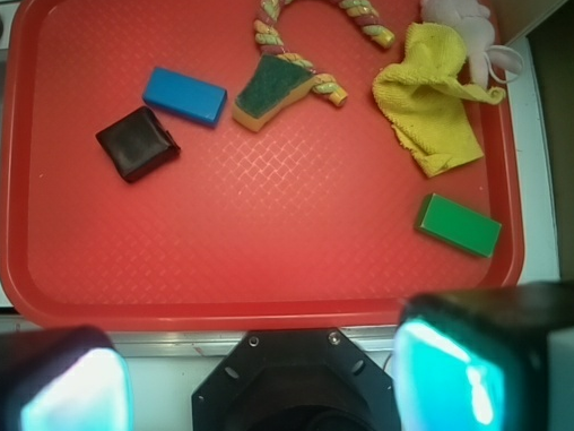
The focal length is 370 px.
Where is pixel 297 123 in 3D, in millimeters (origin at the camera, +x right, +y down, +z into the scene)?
(9, -72, 296)

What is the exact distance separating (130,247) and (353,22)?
0.256 m

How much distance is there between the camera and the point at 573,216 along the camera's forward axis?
29.4 cm

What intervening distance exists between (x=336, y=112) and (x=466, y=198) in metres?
0.124

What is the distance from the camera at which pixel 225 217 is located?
28.7 cm

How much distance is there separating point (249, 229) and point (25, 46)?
0.240 meters

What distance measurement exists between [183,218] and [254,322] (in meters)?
0.096

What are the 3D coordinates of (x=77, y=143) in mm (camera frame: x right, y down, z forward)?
(-168, -58, 285)

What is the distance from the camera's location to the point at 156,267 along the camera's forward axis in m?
0.281

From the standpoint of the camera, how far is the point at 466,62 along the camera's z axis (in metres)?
0.284

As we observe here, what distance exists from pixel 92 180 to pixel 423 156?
10.29 inches

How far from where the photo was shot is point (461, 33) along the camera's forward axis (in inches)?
10.90

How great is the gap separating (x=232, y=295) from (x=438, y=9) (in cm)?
27.3

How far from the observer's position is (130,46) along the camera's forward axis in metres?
0.294

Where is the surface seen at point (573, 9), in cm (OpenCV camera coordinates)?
(22.1, -15.8, 27.1)

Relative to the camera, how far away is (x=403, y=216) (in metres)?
0.297

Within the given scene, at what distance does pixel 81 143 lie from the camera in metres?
0.285

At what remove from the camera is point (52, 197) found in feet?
0.918
